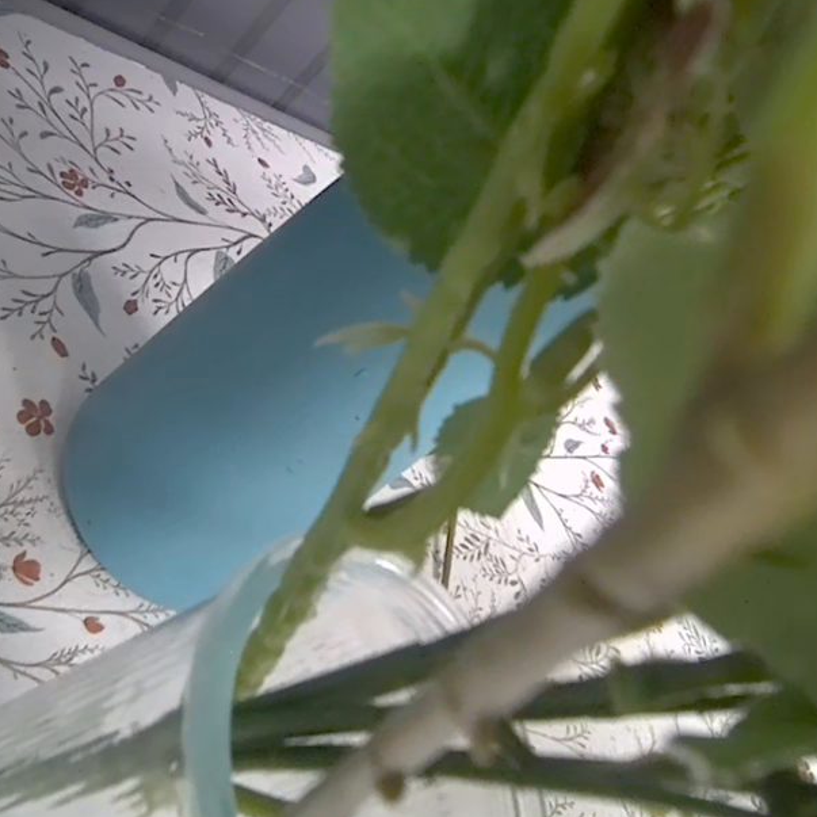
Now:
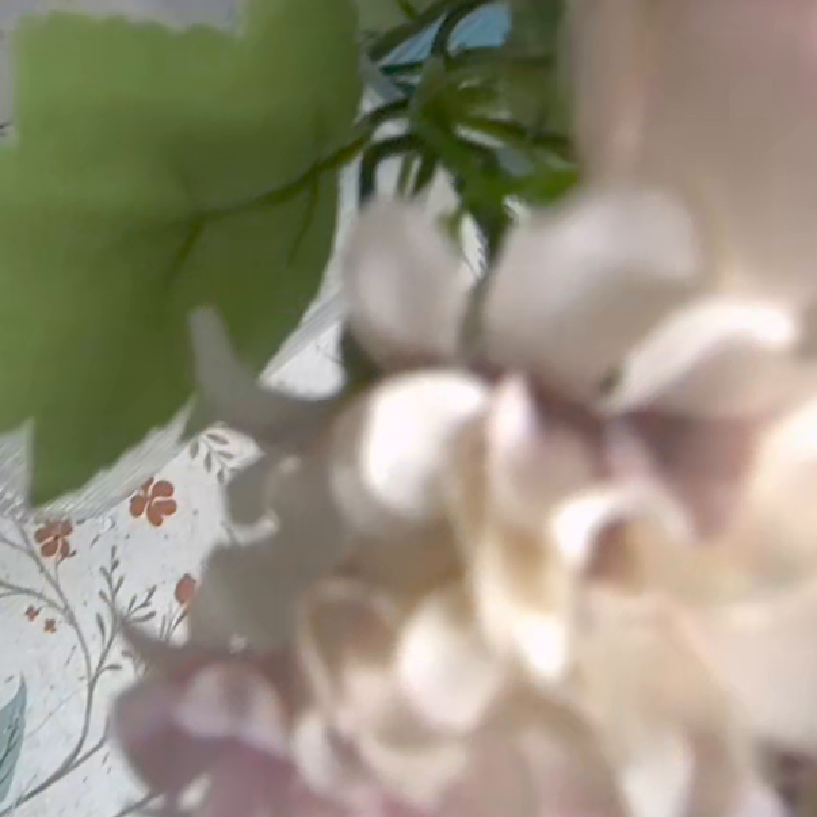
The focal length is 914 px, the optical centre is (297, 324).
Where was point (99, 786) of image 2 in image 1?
out of view
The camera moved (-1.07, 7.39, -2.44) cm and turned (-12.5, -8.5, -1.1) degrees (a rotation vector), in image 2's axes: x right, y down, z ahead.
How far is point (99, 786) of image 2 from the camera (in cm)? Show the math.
Match in image 1: out of view, so can't triangulate
Estimated depth ≈ 26.8 cm
